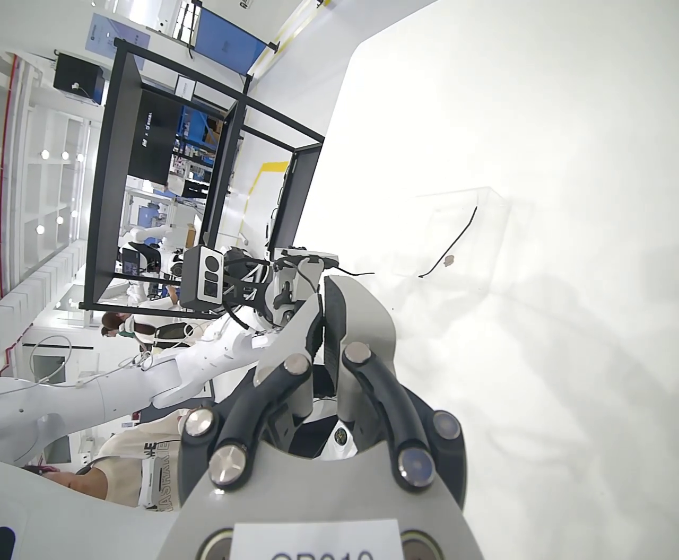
[INFO] 3D dist point x=251, y=34 to point x=353, y=226: 358.9 centimeters.
[INFO] camera depth of point x=251, y=34: 272.9 centimeters.
[INFO] 3D distance between point x=199, y=34 and point x=506, y=517: 411.2 centimeters.
[INFO] range to point x=353, y=226: 45.2 centimeters.
[INFO] deeper of point x=301, y=340 and point x=199, y=34: Point x=199, y=34.
[INFO] viewer distance to point x=506, y=517: 19.8 centimeters.
